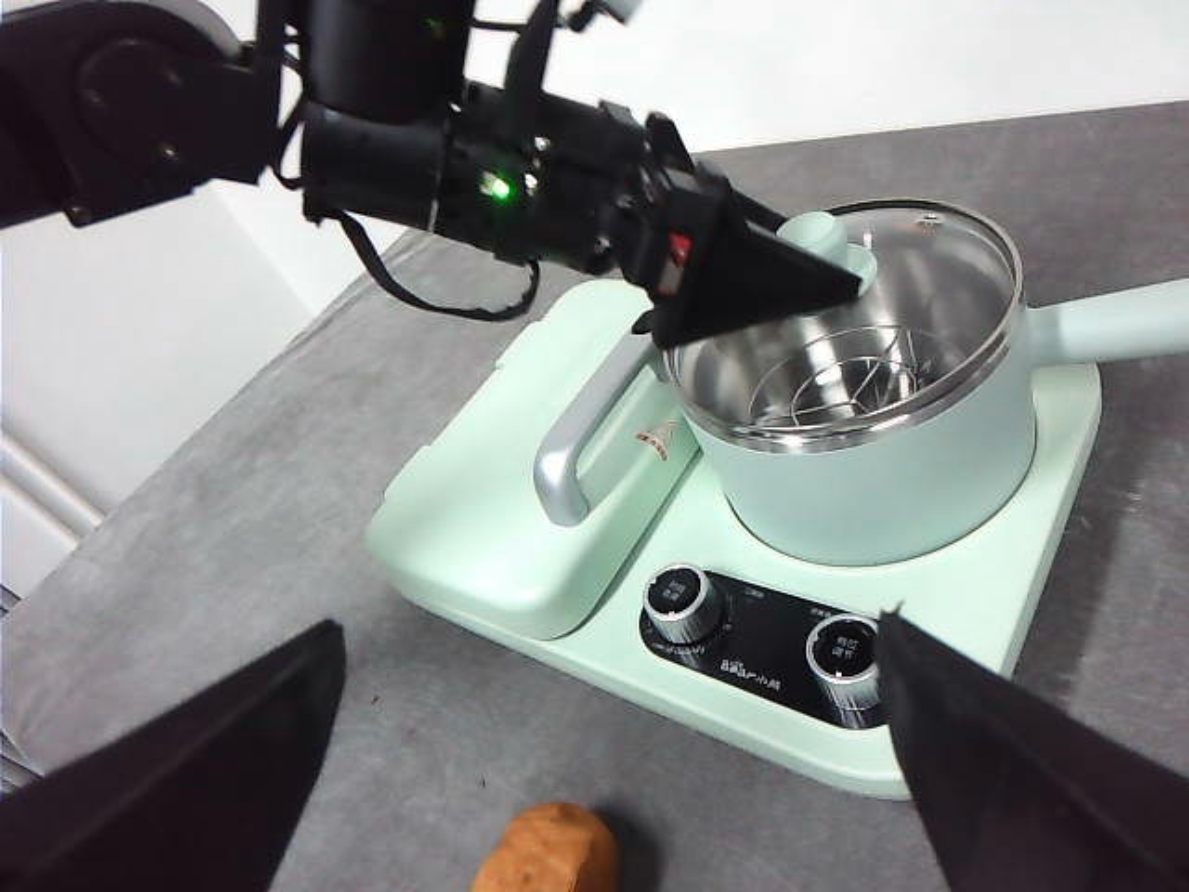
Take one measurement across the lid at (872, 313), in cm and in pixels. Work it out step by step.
Real span ≈ 15.2 cm
Opposite edges: (677, 385), (1019, 260)
Span in pixels = √((1019 - 677)² + (385 - 260)²) = 364 px
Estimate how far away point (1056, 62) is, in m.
0.64
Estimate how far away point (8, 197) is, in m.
0.27
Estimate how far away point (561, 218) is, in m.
0.31
